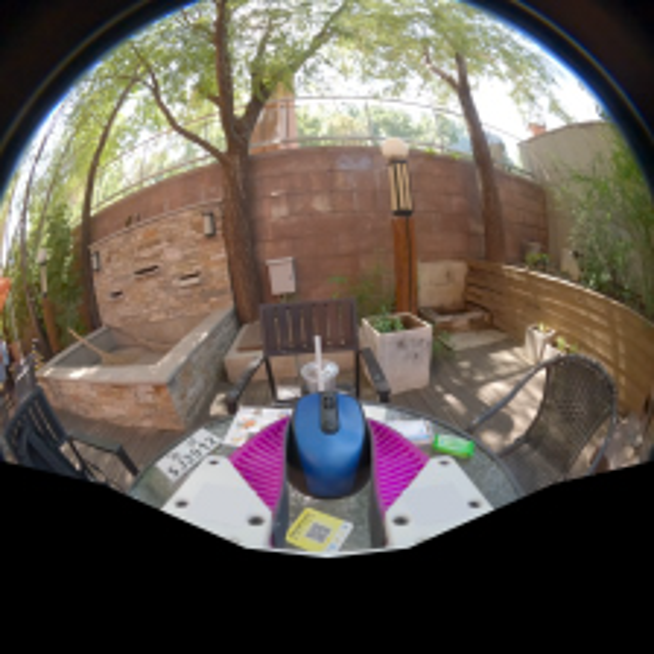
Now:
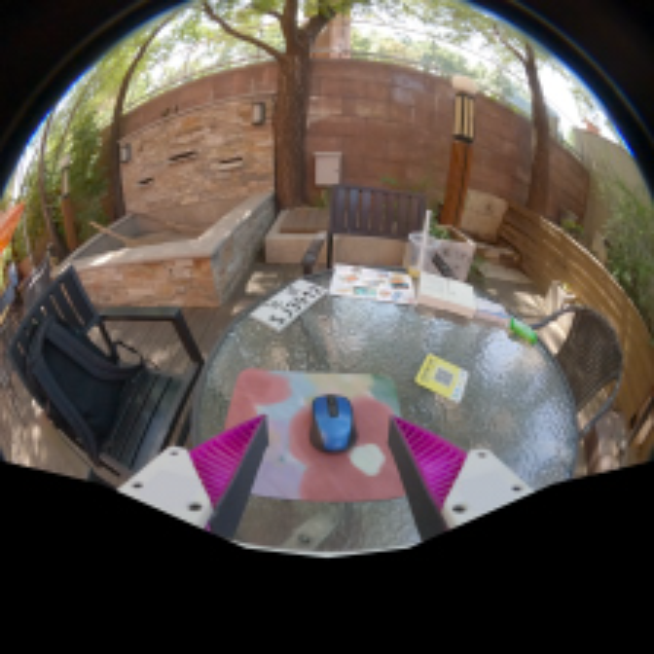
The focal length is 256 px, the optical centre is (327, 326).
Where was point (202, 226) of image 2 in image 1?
[170, 344]
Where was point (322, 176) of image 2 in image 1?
[278, 285]
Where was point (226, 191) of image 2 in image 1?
[189, 308]
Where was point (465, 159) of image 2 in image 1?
[408, 234]
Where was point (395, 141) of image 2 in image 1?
[343, 233]
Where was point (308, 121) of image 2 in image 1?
[256, 227]
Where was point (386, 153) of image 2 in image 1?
[336, 248]
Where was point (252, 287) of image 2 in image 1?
[215, 409]
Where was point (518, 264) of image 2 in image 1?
[489, 322]
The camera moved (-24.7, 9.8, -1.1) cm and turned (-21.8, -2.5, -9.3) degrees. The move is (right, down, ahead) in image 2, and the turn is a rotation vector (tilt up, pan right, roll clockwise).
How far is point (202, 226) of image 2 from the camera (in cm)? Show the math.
In image 1: (170, 344)
Lens distortion: too large to triangulate
Depth ≈ 307.8 cm
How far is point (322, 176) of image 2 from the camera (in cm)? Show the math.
In image 1: (278, 285)
Lens distortion: too large to triangulate
Depth ≈ 276.7 cm
